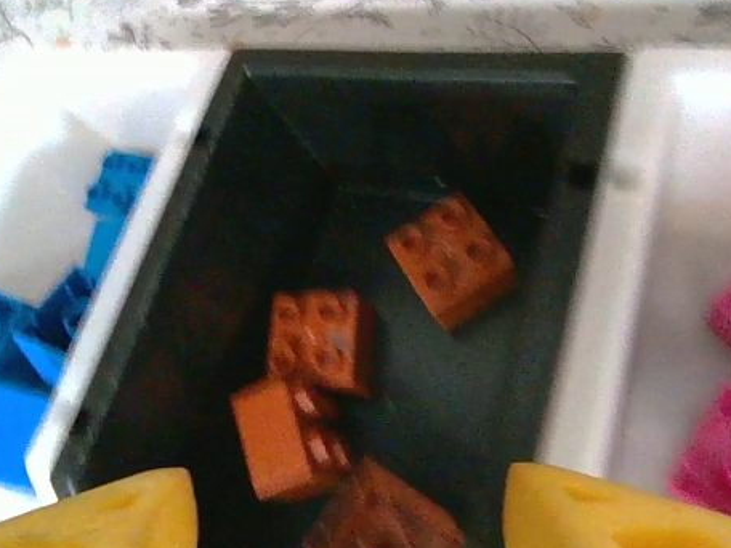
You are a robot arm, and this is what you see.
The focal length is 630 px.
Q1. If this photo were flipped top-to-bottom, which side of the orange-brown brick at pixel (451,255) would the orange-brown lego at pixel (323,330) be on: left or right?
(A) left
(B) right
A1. A

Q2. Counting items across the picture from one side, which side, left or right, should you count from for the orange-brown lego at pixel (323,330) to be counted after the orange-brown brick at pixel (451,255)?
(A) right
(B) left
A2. A

